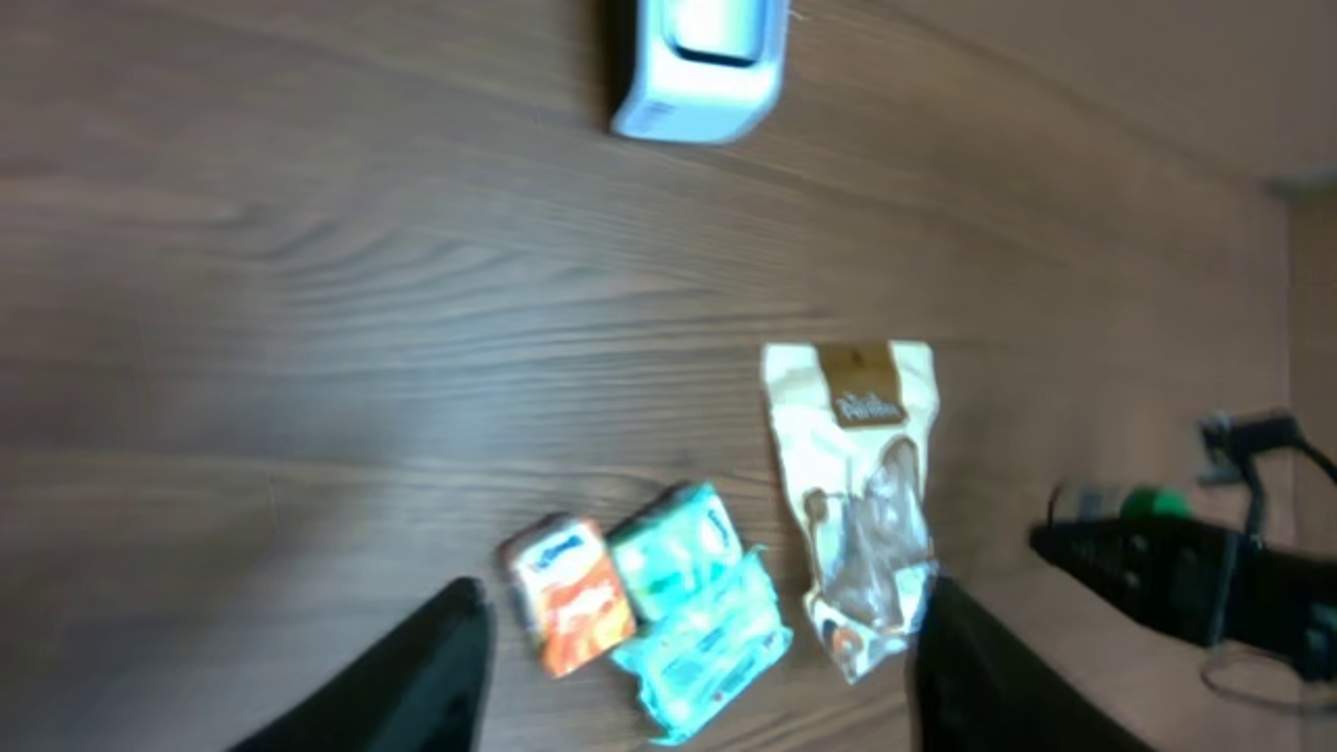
If paint floods the photo upward from the bottom, does the white barcode scanner stay clear of it longer than the orange packet at (558, 562)?
=> Yes.
Reading the picture downward from its upper edge, which comes last, the white barcode scanner or the orange packet at (558, 562)?
=> The orange packet.
